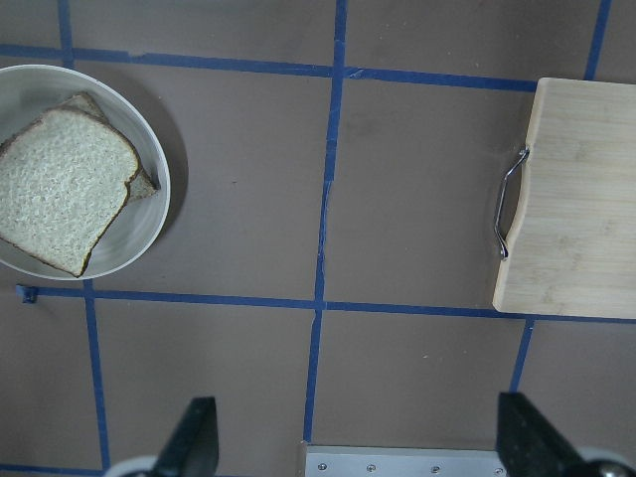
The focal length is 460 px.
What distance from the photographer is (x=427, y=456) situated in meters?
0.56

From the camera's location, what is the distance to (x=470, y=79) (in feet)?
1.41

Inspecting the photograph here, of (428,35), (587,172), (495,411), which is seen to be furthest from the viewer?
(495,411)

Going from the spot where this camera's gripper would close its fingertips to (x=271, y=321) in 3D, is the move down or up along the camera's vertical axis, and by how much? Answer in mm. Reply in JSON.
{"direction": "down", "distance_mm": 33}

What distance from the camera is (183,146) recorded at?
0.44 m

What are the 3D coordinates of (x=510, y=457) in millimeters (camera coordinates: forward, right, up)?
(135, 56, -64)

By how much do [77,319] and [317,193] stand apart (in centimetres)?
29.3

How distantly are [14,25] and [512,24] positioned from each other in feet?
1.46

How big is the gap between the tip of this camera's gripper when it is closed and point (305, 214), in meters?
0.32

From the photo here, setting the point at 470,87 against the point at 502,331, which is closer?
the point at 470,87

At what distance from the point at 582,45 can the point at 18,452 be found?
75.6 cm

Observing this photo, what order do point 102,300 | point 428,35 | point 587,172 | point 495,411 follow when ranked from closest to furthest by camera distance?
point 428,35, point 587,172, point 102,300, point 495,411

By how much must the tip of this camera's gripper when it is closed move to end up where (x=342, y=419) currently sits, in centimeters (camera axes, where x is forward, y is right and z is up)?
(38.8, 1.5, -15.7)

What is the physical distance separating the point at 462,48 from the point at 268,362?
0.38 metres

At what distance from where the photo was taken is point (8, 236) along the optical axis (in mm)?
412

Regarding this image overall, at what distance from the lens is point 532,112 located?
1.438ft

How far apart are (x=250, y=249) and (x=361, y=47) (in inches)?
8.75

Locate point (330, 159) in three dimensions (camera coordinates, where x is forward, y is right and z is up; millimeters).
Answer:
(450, 10, 77)

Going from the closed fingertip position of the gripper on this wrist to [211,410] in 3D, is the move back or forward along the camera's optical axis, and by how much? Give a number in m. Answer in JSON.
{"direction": "back", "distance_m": 0.022}

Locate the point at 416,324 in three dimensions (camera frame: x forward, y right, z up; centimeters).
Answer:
(51.0, 10.7, -9.5)

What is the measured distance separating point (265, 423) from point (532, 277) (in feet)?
1.12

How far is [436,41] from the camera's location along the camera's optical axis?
16.47 inches

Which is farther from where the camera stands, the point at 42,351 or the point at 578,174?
the point at 42,351

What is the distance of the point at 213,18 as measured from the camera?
407 millimetres

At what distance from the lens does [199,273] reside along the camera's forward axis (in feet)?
1.59

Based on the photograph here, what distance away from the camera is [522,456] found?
0.418 ft

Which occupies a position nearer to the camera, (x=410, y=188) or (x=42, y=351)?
(x=410, y=188)
